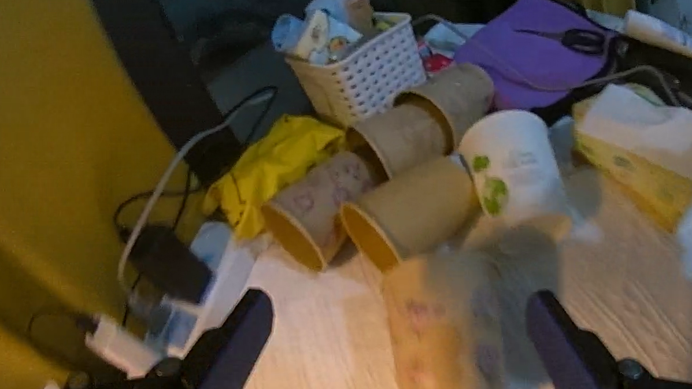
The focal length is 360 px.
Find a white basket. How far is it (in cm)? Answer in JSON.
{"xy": [359, 86], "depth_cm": 28.9}
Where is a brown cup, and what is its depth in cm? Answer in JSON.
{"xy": [301, 217], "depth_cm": 23.5}
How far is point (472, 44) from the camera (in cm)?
37.3
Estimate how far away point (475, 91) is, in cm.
30.2
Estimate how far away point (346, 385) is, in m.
0.209
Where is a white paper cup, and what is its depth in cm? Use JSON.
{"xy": [507, 151], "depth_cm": 22.0}
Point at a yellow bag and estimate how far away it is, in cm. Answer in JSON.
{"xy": [295, 144], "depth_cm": 29.8}
